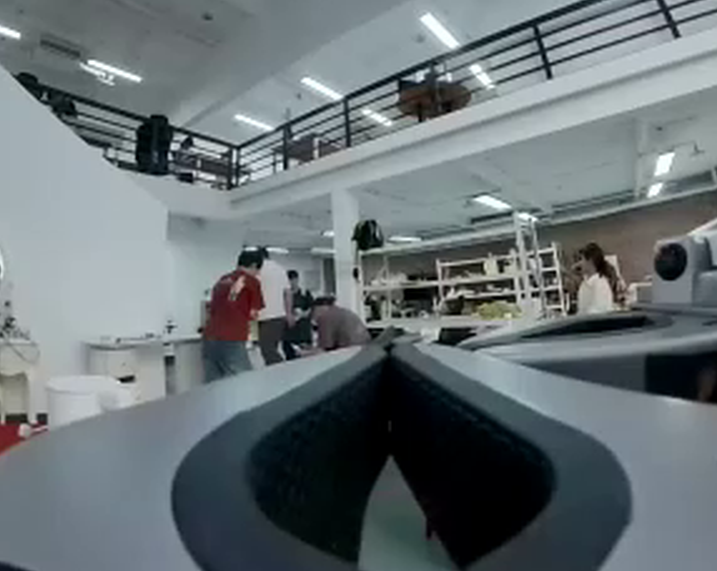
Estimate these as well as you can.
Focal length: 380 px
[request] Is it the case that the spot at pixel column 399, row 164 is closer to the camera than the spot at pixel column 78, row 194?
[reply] nope
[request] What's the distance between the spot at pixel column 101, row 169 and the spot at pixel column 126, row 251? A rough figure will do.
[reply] about 0.8m
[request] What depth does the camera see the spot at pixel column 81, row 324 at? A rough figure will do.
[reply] about 3.0m
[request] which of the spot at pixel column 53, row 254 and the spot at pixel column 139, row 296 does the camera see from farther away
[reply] the spot at pixel column 139, row 296
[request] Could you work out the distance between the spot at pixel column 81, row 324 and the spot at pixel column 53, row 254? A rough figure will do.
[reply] about 0.6m
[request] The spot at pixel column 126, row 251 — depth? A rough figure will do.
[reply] about 3.3m
